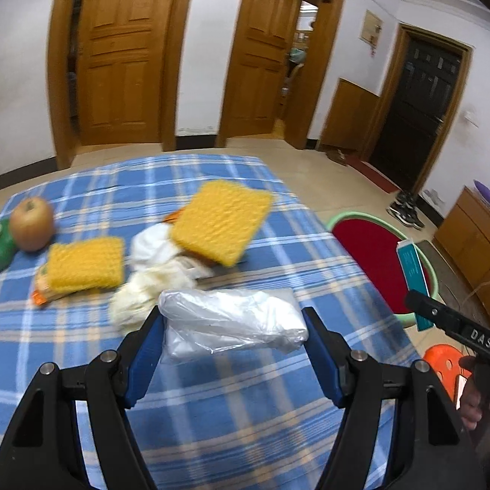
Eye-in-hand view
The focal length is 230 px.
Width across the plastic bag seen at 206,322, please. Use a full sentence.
The span of the plastic bag seen at 206,322 from edge to edge is 2.9 cm.

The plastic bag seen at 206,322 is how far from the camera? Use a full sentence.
In this image, the depth of the plastic bag seen at 206,322 is roughly 10.3 cm.

